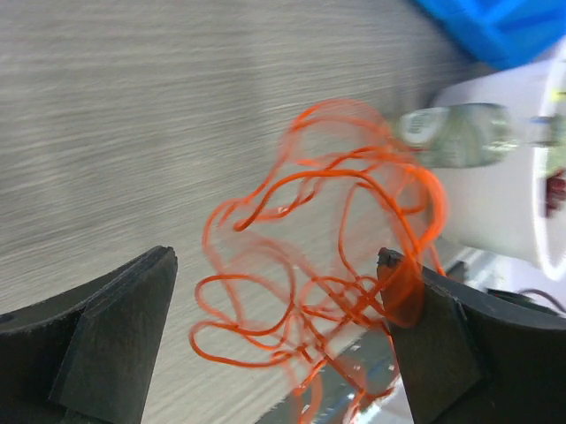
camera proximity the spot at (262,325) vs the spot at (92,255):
the spot at (92,255)
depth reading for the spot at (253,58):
28.6 cm
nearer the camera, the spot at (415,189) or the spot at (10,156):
the spot at (10,156)
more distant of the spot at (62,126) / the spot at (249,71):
the spot at (249,71)
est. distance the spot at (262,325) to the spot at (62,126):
22.4 cm
